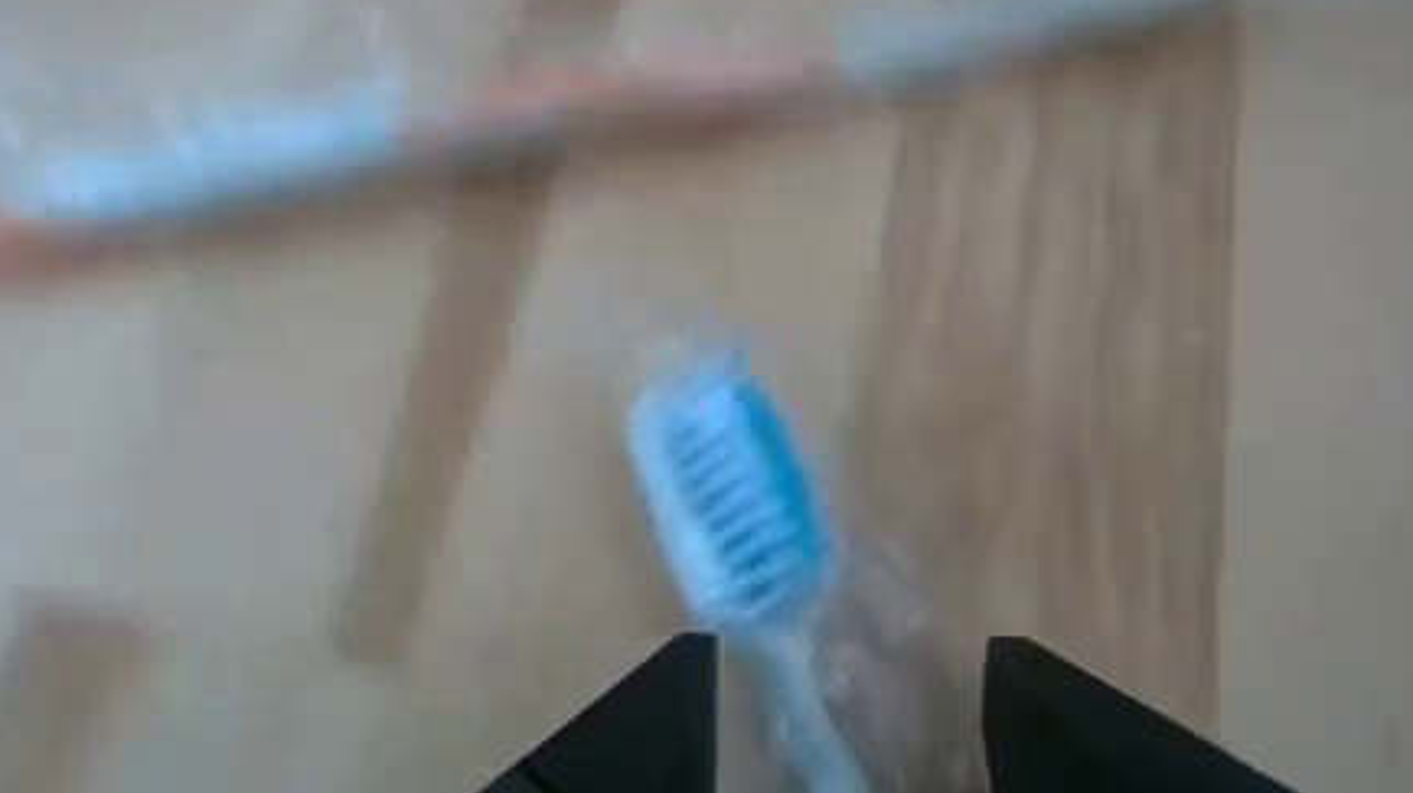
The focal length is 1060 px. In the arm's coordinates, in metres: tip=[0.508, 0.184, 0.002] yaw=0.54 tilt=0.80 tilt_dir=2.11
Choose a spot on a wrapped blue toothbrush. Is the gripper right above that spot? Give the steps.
Wrapped blue toothbrush: at (748, 527)
Where the gripper would land: (844, 696)
Offset right in the image ≈ -0.011 m
Offset up in the image ≈ 0.016 m
Image right, in the arm's axes = (cos(yaw), sin(yaw)) = (cos(0.54), sin(0.54)) = (0.858, 0.514)
Image up, in the arm's axes = (-sin(yaw), cos(yaw)) = (-0.514, 0.858)
Move = offset right × image right + offset up × image up = -0.011 × (0.858, 0.514) + 0.016 × (-0.514, 0.858) = (-0.018, 0.008) m
Target = tip + move = (0.508, 0.184) + (-0.018, 0.008) = (0.490, 0.192) m
Length of the move = √((-0.018)² + 0.008²) = 0.01970 m
Lined up (within 0.02 m)? 0.01970 < 0.02, so yes
